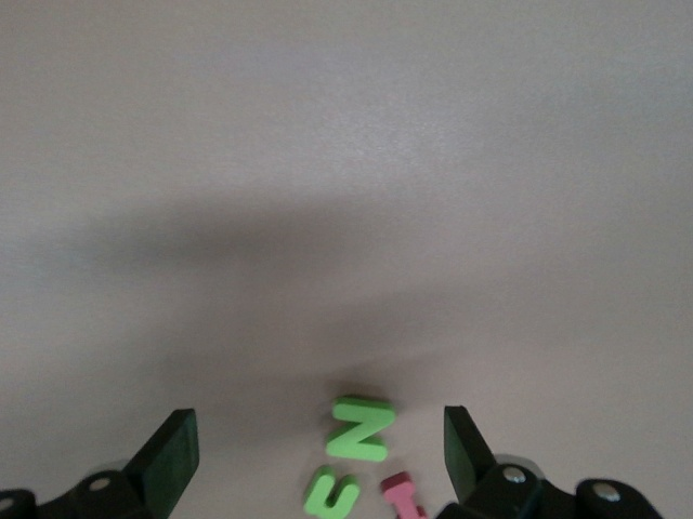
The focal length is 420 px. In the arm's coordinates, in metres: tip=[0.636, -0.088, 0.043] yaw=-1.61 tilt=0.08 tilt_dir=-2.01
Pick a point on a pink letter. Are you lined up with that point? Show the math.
Pink letter: pixel (403, 497)
Where the gripper would land: (319, 365)
Error right in the image: about 0.043 m
Error up in the image: about -0.074 m
Image right, in the arm's axes = (cos(yaw), sin(yaw)) = (cos(-1.61), sin(-1.61)) = (-0.039, -0.999)
Image up, in the arm's axes = (-sin(yaw), cos(yaw)) = (0.999, -0.039)
Move = error right * image right + error up * image up = 0.043 * (-0.039, -0.999) + (-0.074) * (0.999, -0.039) = (-0.076, -0.040) m
Goal = tip + move = (0.636, -0.088) + (-0.076, -0.040) = (0.560, -0.128) m
Distance to move = sqrt((-0.076)^2 + (-0.040)^2) = 0.086 m
Lined up (within 0.02 m)? 0.086 >= 0.02, so no
